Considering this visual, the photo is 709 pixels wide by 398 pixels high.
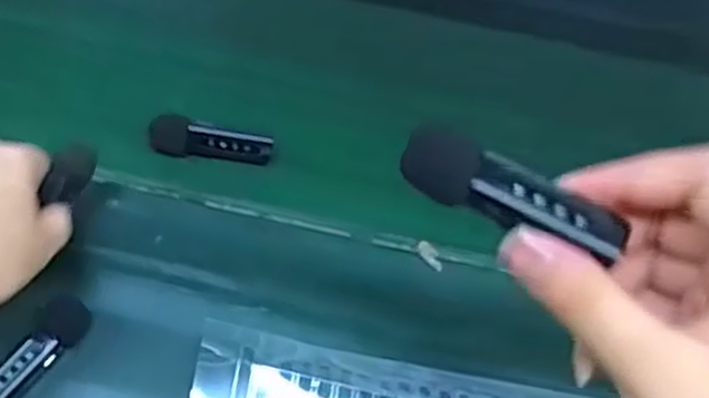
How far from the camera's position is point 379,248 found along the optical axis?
0.424 meters

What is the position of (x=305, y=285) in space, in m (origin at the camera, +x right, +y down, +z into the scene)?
(-0.024, 0.043, 0.404)

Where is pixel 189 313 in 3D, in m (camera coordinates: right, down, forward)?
(-0.076, 0.053, 0.374)

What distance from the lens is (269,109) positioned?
54.8 cm

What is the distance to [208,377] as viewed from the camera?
14.05 inches

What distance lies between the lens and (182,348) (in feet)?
1.190

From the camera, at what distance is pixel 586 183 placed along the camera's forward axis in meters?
0.249

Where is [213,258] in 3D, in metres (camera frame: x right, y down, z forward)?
(-0.069, 0.029, 0.399)

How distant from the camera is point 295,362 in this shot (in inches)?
14.67

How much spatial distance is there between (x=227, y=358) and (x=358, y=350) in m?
0.063

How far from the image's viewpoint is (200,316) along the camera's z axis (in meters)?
0.375

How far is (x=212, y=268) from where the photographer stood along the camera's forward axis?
396 mm

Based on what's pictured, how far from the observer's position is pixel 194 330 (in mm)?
369
